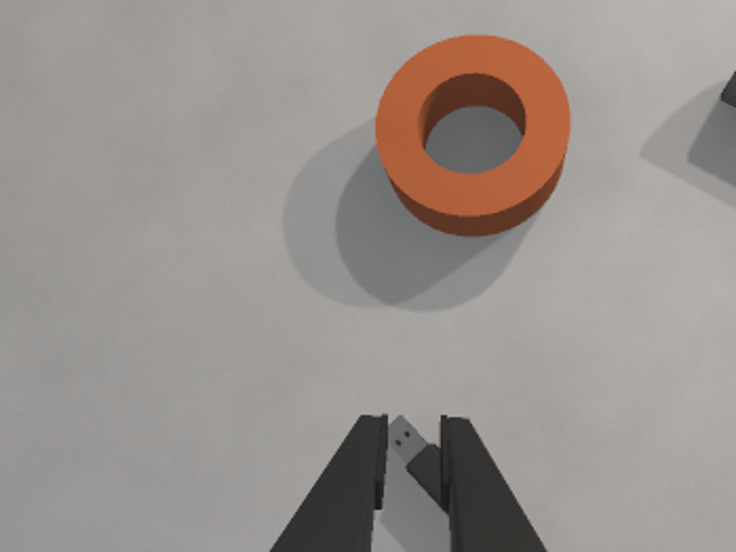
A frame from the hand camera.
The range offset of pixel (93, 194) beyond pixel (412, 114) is 3.8 centimetres.
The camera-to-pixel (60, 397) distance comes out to 21.7 centimetres.
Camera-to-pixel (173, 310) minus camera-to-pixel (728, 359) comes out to 4.0 centimetres.
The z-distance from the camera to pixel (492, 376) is 18.9 centimetres.
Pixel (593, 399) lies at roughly 18.2 centimetres from the camera.
